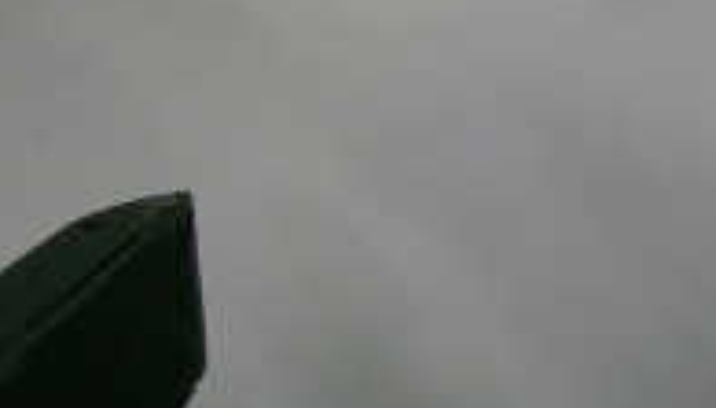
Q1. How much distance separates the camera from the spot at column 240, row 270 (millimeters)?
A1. 154 mm

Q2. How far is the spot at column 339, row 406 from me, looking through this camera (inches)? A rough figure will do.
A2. 5 in

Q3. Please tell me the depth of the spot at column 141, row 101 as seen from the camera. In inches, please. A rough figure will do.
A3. 7 in

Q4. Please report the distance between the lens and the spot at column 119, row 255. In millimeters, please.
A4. 77 mm

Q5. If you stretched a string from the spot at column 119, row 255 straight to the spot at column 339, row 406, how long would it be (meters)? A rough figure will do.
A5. 0.07 m

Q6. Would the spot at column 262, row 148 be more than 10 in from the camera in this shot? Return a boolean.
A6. False

